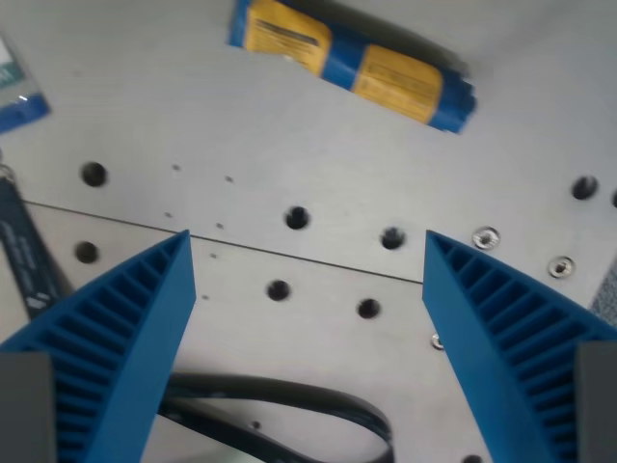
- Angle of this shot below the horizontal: 64°
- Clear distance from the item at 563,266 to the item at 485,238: 0.04 meters
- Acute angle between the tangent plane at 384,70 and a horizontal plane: 22°
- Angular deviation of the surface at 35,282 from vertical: 80°
